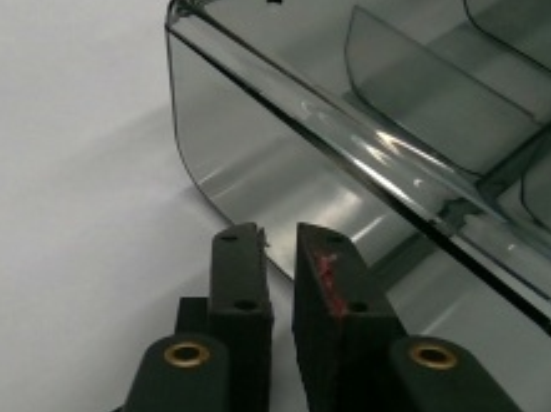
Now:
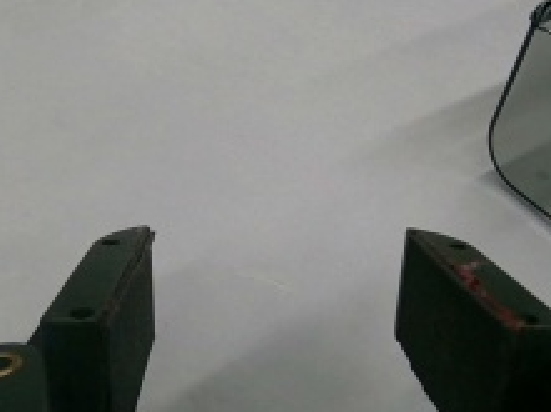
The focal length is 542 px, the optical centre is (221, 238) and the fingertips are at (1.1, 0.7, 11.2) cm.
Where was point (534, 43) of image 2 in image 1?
[175, 48]
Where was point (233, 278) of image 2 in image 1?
out of view
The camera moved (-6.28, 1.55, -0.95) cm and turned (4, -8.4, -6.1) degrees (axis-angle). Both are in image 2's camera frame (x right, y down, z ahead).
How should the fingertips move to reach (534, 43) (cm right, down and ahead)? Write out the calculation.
In image 1: (175, 48)
Lens distortion: small
Without the rotation = (175, 48) rotated by (-4, 8.4, 6.1) degrees = (273, 90)
Disparity in x = 273 - 534 = -261 px
Pixels from centre = 273 - 221 = 52 px
Depth = (focal length × move right - pixels from centre × move ahead) / disparity = (542 × (-6.28) - 52 × (-0.95)) / (-261) = (-3403.76 - (-49.4)) / (-261) = -3354.36 / (-261) = 12.9 cm
Right of the camera = (x - centre x) × depth / focal length = (534 - 221) × 12.9 / 542 = 7.4 cm
Down from the camera = (y - centre y) × depth / focal length = (43 - 238) × 12.9 / 542 = -4.6 cm
From the fingertips = (right, down, depth) - fingertips = (7.4, -4.6, 12.9) - (1.1, 0.7, 11.2) = (6.3, -5.3, 1.7) cm
Between the fingers? no
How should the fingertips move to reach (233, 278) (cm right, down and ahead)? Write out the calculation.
In image 1: out of view, so can't triangulate
Depth by eye ≈ 13.6 cm
Right of the camera = (x - centre x) × depth / focal length = (233 - 221) × 13.6 / 542 = 0.3 cm
Down from the camera = (y - centre y) × depth / focal length = (278 - 238) × 13.6 / 542 = 1.0 cm
From the fingertips = (right, down, depth) - fingertips = (0.3, 1.0, 13.6) - (1.1, 0.7, 11.2) = (-0.8, 0.3, 2.4) cm
Between the fingers? no
